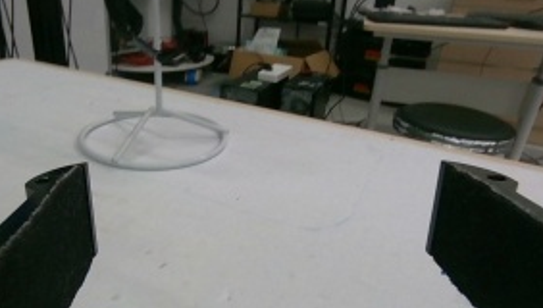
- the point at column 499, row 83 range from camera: 1.805 metres
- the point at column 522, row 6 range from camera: 2.269 metres
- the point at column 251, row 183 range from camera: 0.323 metres
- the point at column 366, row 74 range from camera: 2.894 metres
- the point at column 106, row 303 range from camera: 0.195 metres
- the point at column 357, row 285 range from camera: 0.228 metres
